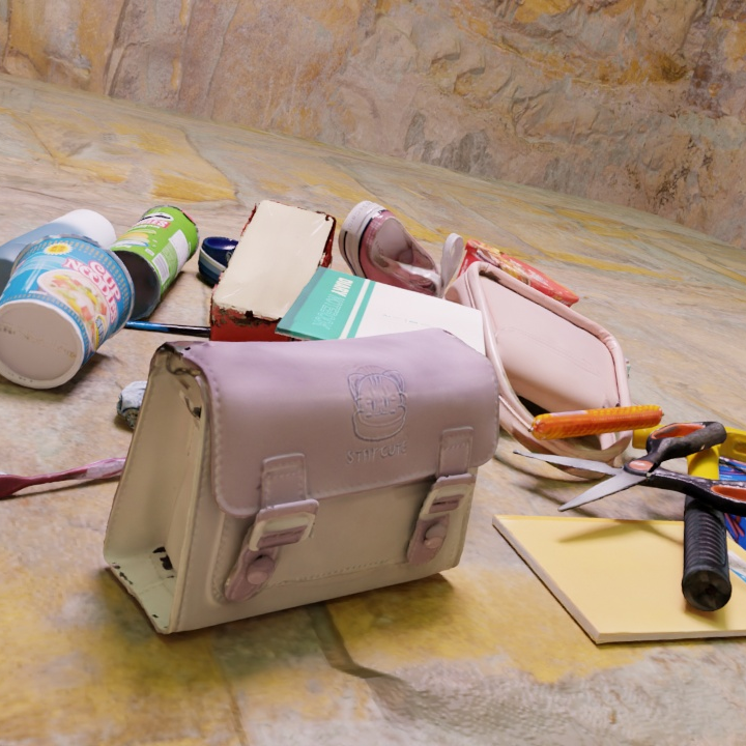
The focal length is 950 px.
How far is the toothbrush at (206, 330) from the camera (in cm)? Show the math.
Edge pixels: (127, 322), (295, 340)
Real span parallel to the image plane: about 16.2 cm
Span in the image = sqrt((295 - 127)^2 + (340 - 322)^2) = 169 px
Distance = focal length * real span / span in the image = 950 * 16.2 / 169 = 91.1 cm
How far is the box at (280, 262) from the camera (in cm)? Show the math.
Edge pixels: (305, 209), (238, 341)
Real span parallel to the image plane: about 13.9 cm
Span in the image = sqrt((305 - 238)^2 + (341 - 209)^2) = 148 px
Distance = focal length * real span / span in the image = 950 * 13.9 / 148 = 89.2 cm
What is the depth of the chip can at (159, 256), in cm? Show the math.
Edge pixels: (195, 223), (130, 318)
Real span parallel to the image plane: about 11.8 cm
Span in the image = sqrt((195 - 130)^2 + (318 - 223)^2) = 115 px
Distance = focal length * real span / span in the image = 950 * 11.8 / 115 = 97.5 cm
